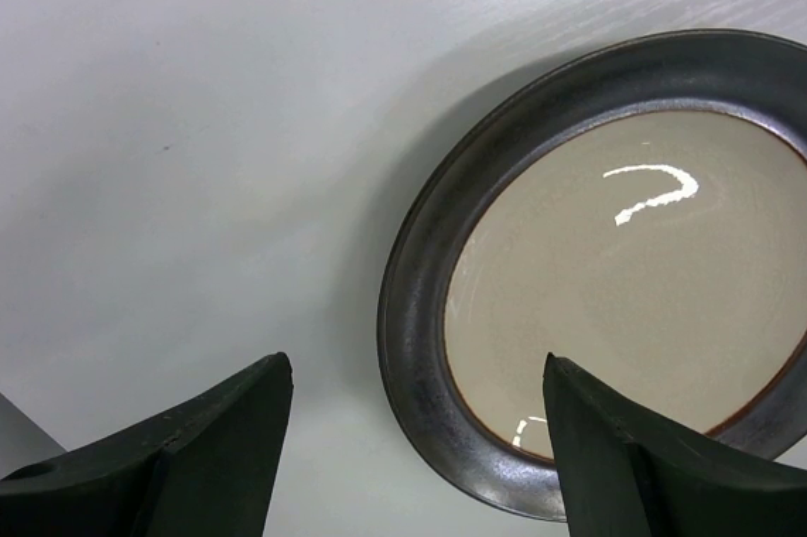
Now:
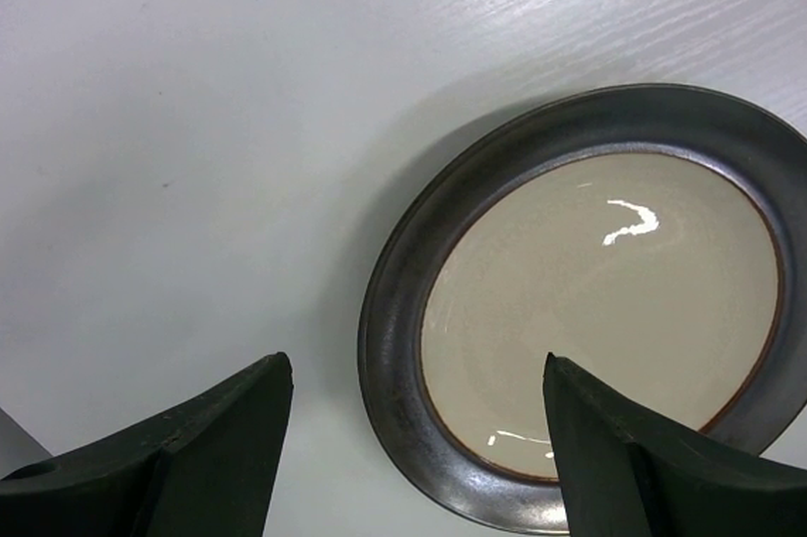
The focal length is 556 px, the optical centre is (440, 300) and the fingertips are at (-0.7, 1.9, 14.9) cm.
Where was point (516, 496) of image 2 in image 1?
[542, 482]
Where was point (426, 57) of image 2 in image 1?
[453, 2]
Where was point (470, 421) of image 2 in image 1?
[497, 404]
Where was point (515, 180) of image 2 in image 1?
[550, 141]
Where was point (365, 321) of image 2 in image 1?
[385, 295]
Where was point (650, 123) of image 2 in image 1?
[702, 76]
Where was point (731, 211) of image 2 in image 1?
[783, 175]
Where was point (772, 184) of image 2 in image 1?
out of view
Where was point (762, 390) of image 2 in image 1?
out of view
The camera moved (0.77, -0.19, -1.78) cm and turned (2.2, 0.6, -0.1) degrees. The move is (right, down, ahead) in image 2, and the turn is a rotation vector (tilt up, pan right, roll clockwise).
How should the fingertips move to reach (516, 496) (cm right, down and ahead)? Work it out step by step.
In image 1: (542, 482)
Lens distortion: small
With the camera's turn undone = (542, 482) rotated by (-2.2, -0.6, 0.1) degrees = (537, 506)
Parallax in x = 537 - 516 = 21 px
Pixels from centre = 537 - 440 = 97 px
Depth = (focal length × move right - pixels from centre × move ahead) / parallax = (556 × 0.77 - 97 × (-1.78)) / 21 = (428.12 - (-172.66)) / 21 = 600.78 / 21 = 28.6 cm
Right of the camera = (x - centre x) × depth / focal length = (516 - 440) × 28.6 / 556 = 3.9 cm
Down from the camera = (y - centre y) × depth / focal length = (496 - 300) × 28.6 / 556 = 10.1 cm
Offset = (right, down, depth) - fingertips = (3.9, 10.1, 28.6) - (-0.7, 1.9, 14.9) = (4.6, 8.2, 13.7) cm
Would the fingertips close on that exact spot? no
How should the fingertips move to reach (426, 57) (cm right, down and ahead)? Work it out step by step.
In image 1: (453, 2)
Lens distortion: small
With the camera's turn undone = (453, 2) rotated by (-2.2, -0.6, 0.1) degrees = (447, 29)
Parallax in y = 29 - 57 = -28 px
Pixels from centre = 29 - 300 = -271 px
Depth = (focal length × move down - pixels from centre × move ahead) / parallax = (556 × (-0.19) - (-271) × (-1.78)) / (-28) = (-105.64 - 482.38) / (-28) = -588.02 / (-28) = 21.0 cm
Right of the camera = (x - centre x) × depth / focal length = (426 - 440) × 21.0 / 556 = -0.5 cm
Down from the camera = (y - centre y) × depth / focal length = (57 - 300) × 21.0 / 556 = -9.2 cm
Offset = (right, down, depth) - fingertips = (-0.5, -9.2, 21.0) - (-0.7, 1.9, 14.9) = (0.2, -11.1, 6.1) cm
Would the fingertips close on that exact spot? no
